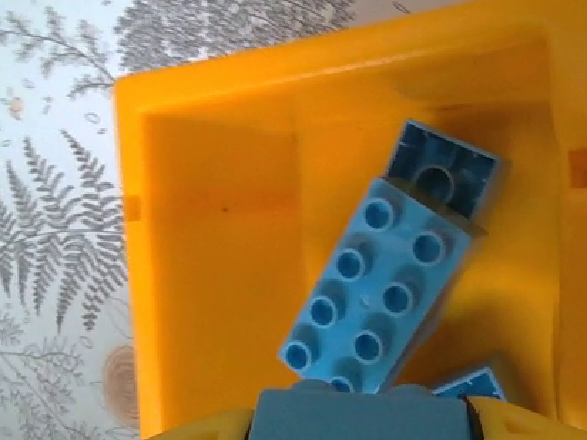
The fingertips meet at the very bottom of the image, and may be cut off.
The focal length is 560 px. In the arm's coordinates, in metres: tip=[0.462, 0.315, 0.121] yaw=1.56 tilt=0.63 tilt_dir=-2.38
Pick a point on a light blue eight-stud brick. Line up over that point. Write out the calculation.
Light blue eight-stud brick: at (381, 298)
Spot straight below the gripper: (356, 430)
Offset right in the picture ≈ -0.019 m (measured in the arm's xy plane; from this camera angle, the point appears right of the landing spot)
Offset up in the picture ≈ 0.014 m
Picture right, in the arm's axes = (cos(yaw), sin(yaw)) = (cos(1.56), sin(1.56)) = (0.011, 1.000)
Picture up, in the arm's axes = (-sin(yaw), cos(yaw)) = (-1.000, 0.011)
Move = offset right × picture right + offset up × picture up = -0.019 × (0.011, 1.000) + 0.014 × (-1.000, 0.011) = (-0.014, -0.019) m
Goal = tip + move = (0.462, 0.315) + (-0.014, -0.019) = (0.448, 0.296) m
Distance to move = √((-0.014)² + (-0.019)²) = 0.024 m
Lined up to begin with (within 0.02 m)? 0.024 ≥ 0.02, so no
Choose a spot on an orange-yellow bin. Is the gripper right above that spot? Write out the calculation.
Orange-yellow bin: at (203, 120)
Spot straight below the gripper: (356, 430)
Offset right in the picture ≈ -0.066 m
Offset up in the picture ≈ 0.064 m
Picture right, in the arm's axes = (cos(yaw), sin(yaw)) = (cos(1.56), sin(1.56)) = (0.011, 1.000)
Picture up, in the arm's axes = (-sin(yaw), cos(yaw)) = (-1.000, 0.011)
Move = offset right × picture right + offset up × picture up = -0.066 × (0.011, 1.000) + 0.064 × (-1.000, 0.011) = (-0.065, -0.065) m
Goal = tip + move = (0.462, 0.315) + (-0.065, -0.065) = (0.397, 0.250) m
Distance to move = √((-0.065)² + (-0.065)²) = 0.092 m
Lined up (within 0.02 m)? 0.092 ≥ 0.02, so no
